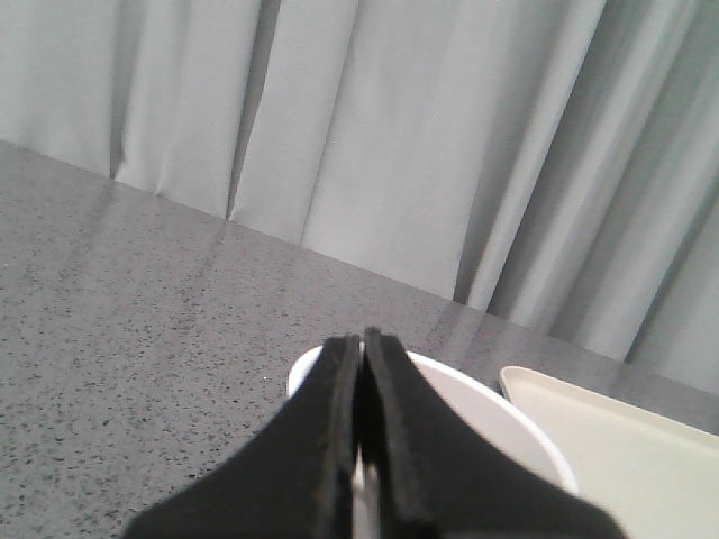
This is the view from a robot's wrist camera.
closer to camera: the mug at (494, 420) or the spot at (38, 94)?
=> the mug at (494, 420)
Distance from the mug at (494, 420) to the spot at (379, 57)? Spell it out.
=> nineteen inches
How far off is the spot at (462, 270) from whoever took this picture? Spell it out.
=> twenty-six inches
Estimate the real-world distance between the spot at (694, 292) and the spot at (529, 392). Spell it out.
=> thirteen inches
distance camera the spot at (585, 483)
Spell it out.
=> fourteen inches
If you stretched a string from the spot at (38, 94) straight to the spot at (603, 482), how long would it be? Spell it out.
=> twenty-six inches
